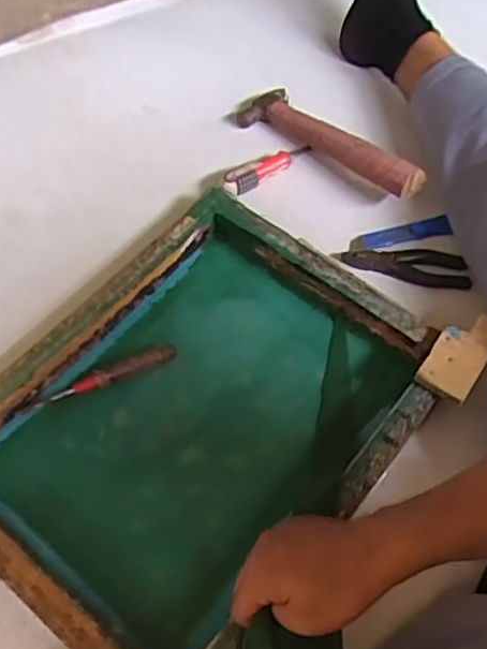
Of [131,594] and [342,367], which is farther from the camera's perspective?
[342,367]

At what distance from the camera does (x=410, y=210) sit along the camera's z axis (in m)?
0.748

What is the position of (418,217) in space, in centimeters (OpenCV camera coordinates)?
(21.0, -12.8, 75.3)

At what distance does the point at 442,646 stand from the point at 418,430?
19.2 centimetres

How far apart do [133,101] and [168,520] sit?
59.6cm

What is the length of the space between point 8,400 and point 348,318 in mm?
356

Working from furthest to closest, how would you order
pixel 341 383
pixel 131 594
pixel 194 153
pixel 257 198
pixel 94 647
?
pixel 194 153 → pixel 257 198 → pixel 341 383 → pixel 131 594 → pixel 94 647

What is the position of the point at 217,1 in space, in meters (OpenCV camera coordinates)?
(-0.037, -0.462, 0.923)

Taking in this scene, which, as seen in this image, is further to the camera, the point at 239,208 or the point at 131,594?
the point at 239,208

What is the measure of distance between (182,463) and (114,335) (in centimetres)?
16.3

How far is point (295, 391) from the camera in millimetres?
641

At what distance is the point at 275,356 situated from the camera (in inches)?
26.21

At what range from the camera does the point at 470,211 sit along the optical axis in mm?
724

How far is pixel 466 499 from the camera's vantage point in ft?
1.300

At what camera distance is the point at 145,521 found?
22.95 inches

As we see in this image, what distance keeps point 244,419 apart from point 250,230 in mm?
220

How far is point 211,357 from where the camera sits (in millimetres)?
661

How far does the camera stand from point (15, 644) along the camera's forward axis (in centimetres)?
53.0

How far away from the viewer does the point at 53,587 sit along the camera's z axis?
514mm

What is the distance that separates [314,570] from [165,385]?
27.6 cm

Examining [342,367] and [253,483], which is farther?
[342,367]

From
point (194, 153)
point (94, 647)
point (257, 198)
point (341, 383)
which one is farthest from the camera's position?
point (194, 153)

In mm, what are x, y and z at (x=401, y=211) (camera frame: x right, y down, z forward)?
(189, -134, 753)
